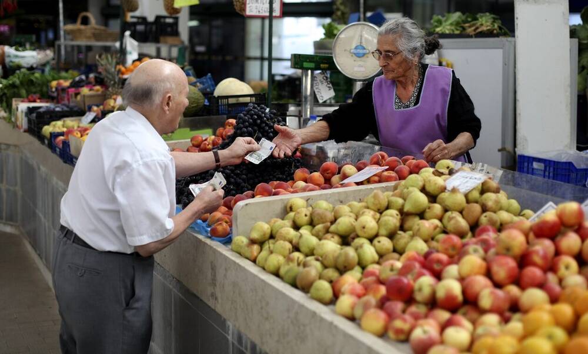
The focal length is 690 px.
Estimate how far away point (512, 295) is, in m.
1.774
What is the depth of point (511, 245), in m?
1.870
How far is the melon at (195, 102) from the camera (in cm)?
511.3
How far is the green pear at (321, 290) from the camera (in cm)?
206.1
